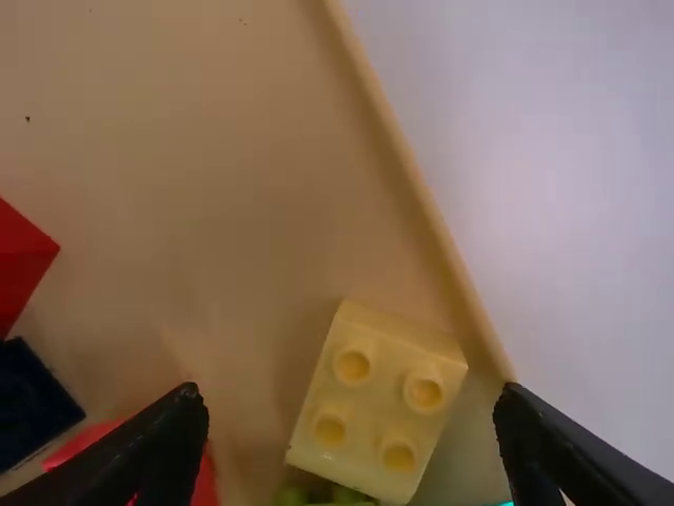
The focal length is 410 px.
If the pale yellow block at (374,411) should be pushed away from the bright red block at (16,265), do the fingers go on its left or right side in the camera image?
left
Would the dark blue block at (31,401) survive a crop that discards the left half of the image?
no
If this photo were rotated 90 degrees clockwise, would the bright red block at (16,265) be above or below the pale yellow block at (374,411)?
above
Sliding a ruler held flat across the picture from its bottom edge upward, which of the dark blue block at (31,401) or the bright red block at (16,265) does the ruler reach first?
the dark blue block
